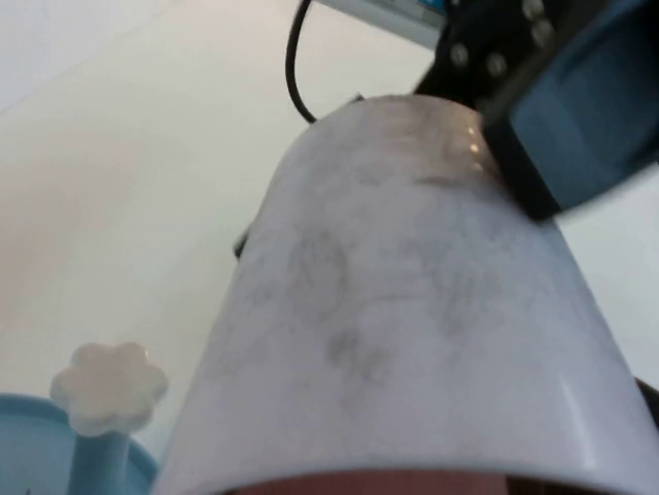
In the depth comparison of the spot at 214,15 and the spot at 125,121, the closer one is the spot at 125,121.
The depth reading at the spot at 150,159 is 21.2 inches.
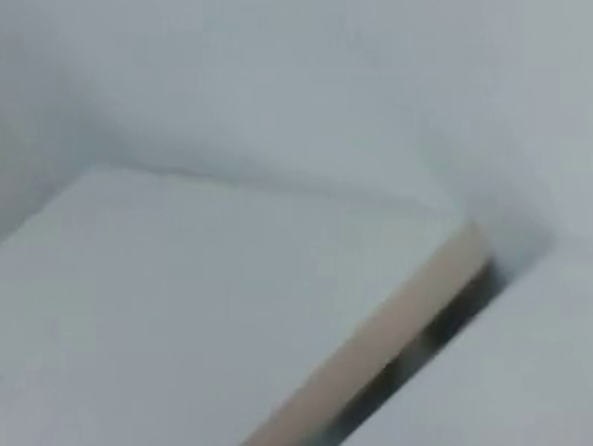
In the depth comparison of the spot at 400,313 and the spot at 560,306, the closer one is the spot at 560,306.
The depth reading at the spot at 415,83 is 31.7 inches.
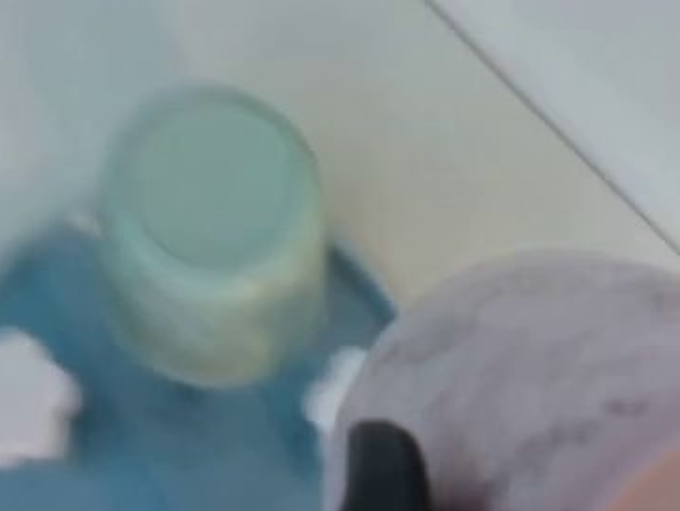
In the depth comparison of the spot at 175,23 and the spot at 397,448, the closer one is the spot at 397,448.
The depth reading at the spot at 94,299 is 17.0 inches.
